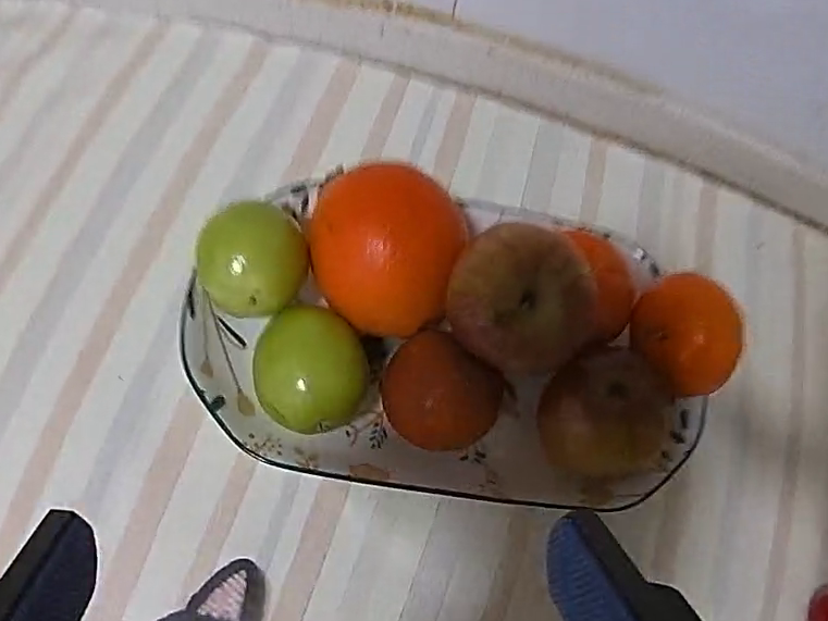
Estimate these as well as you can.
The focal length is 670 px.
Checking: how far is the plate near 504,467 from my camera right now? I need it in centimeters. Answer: 31.6 cm.
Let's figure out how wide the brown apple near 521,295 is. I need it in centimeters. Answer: 6.1 cm.
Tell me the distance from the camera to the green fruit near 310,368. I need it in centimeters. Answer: 29.0 cm.
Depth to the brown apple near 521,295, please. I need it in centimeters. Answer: 25.4 cm.
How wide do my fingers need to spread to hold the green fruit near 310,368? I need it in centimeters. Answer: 5.1 cm.
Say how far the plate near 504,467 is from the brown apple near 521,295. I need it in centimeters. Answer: 10.3 cm.
